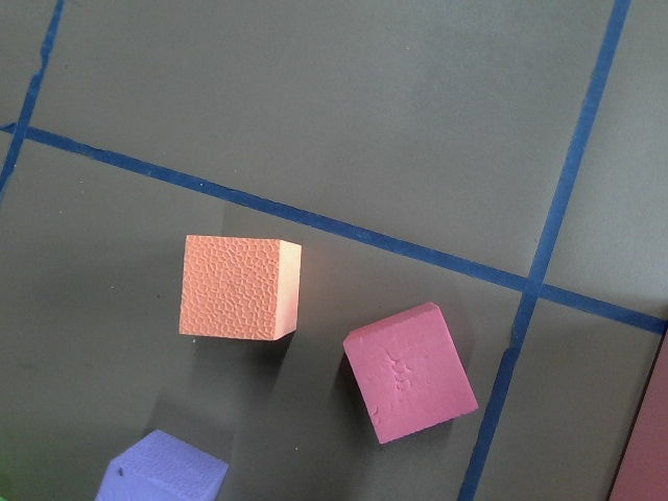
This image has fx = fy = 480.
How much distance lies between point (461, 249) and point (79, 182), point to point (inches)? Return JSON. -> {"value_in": 11.3}
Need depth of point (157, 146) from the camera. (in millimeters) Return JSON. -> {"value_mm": 360}
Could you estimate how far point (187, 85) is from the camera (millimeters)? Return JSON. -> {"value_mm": 359}
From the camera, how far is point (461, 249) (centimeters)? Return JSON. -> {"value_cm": 32.9}
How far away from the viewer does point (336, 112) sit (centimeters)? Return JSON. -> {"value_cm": 34.4}
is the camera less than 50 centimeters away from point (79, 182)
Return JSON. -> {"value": true}
